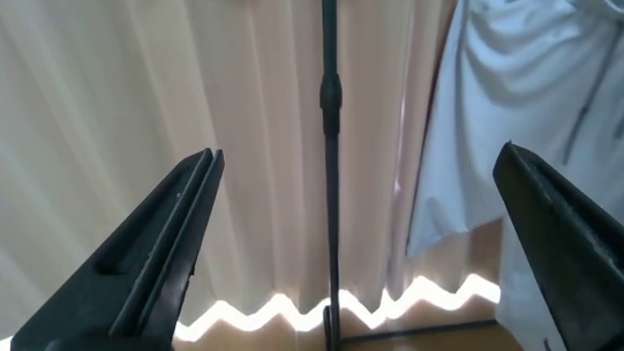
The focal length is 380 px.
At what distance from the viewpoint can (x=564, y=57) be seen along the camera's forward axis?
54.2cm

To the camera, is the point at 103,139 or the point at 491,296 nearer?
the point at 103,139

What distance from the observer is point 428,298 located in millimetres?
1136

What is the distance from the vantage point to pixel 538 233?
0.128 meters

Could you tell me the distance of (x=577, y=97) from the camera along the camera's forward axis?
539 mm

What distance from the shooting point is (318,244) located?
3.281ft

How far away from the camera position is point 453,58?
0.680 meters

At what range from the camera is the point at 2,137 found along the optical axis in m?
0.762

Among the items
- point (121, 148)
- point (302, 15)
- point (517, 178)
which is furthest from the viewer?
point (121, 148)

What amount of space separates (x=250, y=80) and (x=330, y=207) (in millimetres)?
283

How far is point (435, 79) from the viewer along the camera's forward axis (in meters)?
0.710

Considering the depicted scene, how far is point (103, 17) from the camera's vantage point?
2.127ft

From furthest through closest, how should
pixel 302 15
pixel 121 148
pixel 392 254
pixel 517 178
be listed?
1. pixel 392 254
2. pixel 121 148
3. pixel 302 15
4. pixel 517 178

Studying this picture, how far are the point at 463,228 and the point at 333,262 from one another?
358mm

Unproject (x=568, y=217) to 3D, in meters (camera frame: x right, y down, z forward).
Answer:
(0.081, 0.013, 0.115)

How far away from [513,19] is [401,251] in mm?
632

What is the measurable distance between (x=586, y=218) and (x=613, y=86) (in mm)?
513

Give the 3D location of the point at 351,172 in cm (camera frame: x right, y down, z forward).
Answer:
(9.4, -0.7, 88.6)

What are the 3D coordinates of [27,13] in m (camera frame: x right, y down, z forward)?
(-0.452, -0.258, 0.623)

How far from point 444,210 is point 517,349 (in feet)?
1.605

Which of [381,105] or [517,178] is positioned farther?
[381,105]

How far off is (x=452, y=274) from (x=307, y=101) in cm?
69.5

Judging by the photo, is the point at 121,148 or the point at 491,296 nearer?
the point at 121,148
